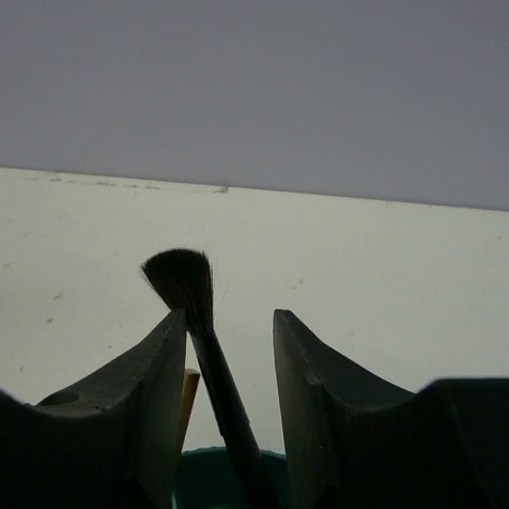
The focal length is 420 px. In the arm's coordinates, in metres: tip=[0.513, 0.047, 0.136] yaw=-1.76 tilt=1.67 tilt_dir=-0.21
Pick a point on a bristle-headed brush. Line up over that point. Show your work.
Bristle-headed brush: at (180, 276)
Where the gripper would land: (272, 476)
Gap right in the picture: about -0.016 m
Gap up in the picture: about 0.016 m
Picture right, in the arm's axes = (cos(yaw), sin(yaw)) = (cos(-1.76), sin(-1.76)) = (-0.188, -0.982)
Picture up, in the arm's axes = (-sin(yaw), cos(yaw)) = (0.982, -0.188)
Move = gap right * picture right + gap up * picture up = -0.016 * (-0.188, -0.982) + 0.016 * (0.982, -0.188) = (0.019, 0.013) m
Target = tip + move = (0.513, 0.047) + (0.019, 0.013) = (0.532, 0.060) m
Distance to move = sqrt(0.019^2 + 0.013^2) = 0.023 m
Lined up already (within 0.02 m)? 0.023 >= 0.02, so no
